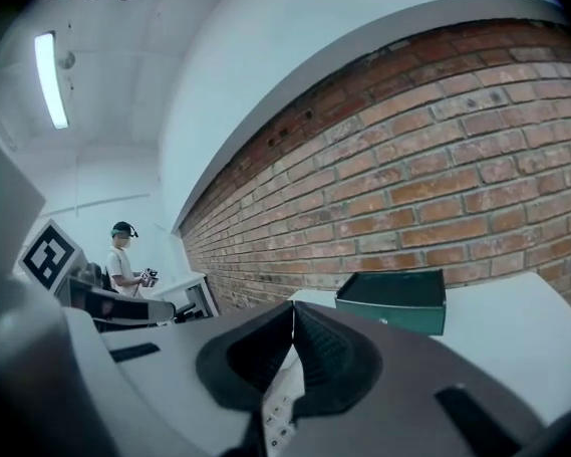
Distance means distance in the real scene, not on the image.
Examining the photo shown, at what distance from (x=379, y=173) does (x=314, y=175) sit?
0.676ft

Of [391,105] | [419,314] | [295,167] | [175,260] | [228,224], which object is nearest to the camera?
[419,314]

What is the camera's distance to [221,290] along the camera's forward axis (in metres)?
1.341

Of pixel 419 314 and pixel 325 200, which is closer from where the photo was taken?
pixel 419 314

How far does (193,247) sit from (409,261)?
204.6cm

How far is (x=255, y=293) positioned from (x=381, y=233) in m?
0.796

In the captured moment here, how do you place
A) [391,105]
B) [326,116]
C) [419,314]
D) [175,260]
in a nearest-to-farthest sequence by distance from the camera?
[419,314] < [391,105] < [326,116] < [175,260]

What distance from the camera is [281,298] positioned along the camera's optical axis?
73.1 centimetres

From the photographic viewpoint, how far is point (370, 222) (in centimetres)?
39.1

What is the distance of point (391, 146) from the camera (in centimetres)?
31.1

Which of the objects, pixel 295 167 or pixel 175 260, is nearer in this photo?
pixel 295 167

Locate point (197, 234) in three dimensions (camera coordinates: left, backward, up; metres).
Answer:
(0.927, -1.485, -0.064)

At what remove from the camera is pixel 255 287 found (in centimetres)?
88.3

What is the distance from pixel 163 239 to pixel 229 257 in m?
1.848

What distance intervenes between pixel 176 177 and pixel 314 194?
4.540ft

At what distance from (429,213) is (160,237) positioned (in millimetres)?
2924

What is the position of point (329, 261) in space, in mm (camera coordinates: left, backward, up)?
(-152, -506, -115)

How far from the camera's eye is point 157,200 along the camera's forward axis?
208.0 cm

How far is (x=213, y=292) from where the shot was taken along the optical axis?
1561 millimetres

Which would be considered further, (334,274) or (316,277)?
(316,277)

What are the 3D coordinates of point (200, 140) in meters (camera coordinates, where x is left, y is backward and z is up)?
(0.483, -0.727, 0.492)

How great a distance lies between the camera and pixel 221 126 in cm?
55.7

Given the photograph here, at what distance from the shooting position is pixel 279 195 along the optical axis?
1.981 ft
